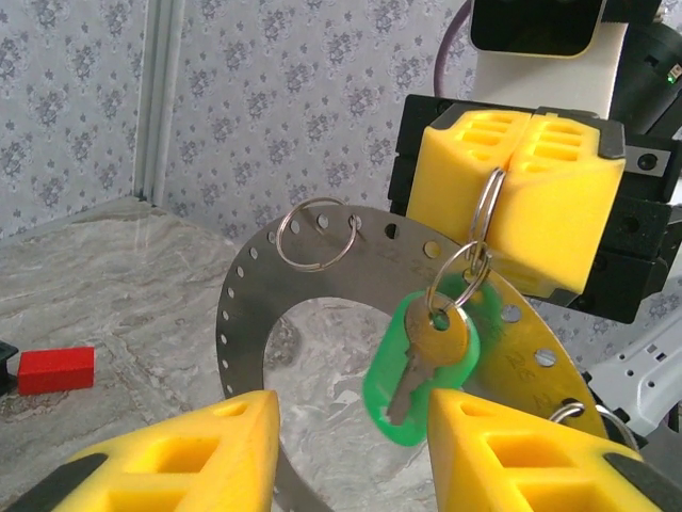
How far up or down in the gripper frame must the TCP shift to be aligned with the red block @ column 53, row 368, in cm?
Down: 19.2 centimeters
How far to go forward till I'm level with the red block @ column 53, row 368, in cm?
23.5 centimeters
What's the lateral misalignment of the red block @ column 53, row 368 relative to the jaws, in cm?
Left: 28.0 centimeters
